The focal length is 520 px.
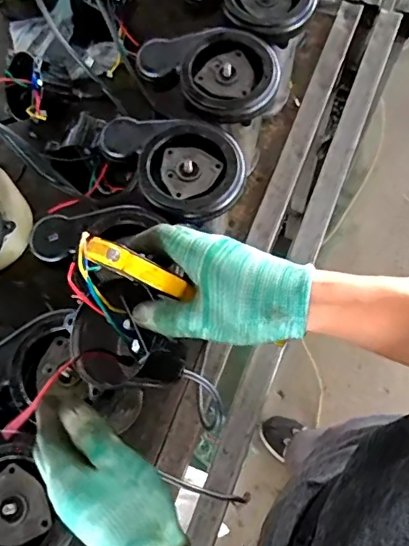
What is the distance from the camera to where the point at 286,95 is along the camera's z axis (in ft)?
2.633

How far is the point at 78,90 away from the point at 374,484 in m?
0.650

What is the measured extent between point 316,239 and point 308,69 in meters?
0.288

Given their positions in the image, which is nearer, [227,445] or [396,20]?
[227,445]

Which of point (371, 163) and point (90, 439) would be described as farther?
point (371, 163)

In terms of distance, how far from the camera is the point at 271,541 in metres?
0.479

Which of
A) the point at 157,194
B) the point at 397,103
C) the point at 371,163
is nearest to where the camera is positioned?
the point at 157,194

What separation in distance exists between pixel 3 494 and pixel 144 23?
784mm

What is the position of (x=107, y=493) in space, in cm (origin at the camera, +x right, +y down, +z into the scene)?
(-6.5, 14.8, 34.2)

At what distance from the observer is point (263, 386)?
677 mm

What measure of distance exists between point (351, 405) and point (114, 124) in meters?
1.034

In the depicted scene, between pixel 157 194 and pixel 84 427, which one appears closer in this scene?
pixel 84 427

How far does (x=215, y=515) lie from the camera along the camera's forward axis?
1.994 feet

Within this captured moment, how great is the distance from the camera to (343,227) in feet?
5.349

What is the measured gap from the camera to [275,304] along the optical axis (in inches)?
14.41

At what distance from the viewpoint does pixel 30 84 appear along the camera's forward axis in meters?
0.722

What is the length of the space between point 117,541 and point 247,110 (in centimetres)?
46.2

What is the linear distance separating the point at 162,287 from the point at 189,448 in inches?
12.91

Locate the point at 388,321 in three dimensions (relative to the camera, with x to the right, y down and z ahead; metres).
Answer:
(0.132, 0.035, 0.371)

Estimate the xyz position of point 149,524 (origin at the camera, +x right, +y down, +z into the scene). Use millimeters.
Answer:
(-36, 165, 333)

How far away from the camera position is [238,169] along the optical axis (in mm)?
566

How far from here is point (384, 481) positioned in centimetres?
37.0

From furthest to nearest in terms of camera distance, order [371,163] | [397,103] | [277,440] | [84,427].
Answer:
[397,103]
[371,163]
[277,440]
[84,427]
